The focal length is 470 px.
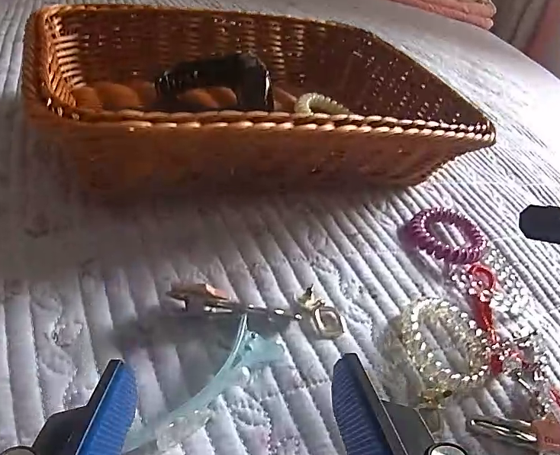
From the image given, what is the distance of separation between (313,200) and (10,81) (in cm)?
24.8

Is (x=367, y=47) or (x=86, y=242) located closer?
(x=86, y=242)

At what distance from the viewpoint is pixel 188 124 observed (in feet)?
0.615

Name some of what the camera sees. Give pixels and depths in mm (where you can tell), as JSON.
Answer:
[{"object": "wicker basket", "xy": [99, 145], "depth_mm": 180}, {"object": "pale blue clear hair clip", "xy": [206, 389]}, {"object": "pink tag", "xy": [552, 437], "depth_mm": 173}, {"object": "clear yellowish coil band", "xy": [435, 351]}]

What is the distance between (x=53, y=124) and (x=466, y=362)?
215 millimetres

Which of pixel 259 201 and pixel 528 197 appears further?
pixel 528 197

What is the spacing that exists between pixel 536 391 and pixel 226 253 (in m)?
0.174

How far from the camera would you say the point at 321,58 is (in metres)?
0.392

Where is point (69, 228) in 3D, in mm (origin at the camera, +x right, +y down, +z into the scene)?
(-100, 0, 209)

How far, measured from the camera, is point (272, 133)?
207 millimetres

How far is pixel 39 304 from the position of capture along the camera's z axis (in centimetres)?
17.2

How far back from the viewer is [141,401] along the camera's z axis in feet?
0.506

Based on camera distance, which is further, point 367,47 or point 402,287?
point 367,47

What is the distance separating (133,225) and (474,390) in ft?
0.599

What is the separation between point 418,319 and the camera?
225mm

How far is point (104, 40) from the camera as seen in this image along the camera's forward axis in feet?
0.995

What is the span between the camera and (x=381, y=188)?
31.4 centimetres

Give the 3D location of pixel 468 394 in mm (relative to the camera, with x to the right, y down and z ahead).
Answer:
(89, 76, 197)
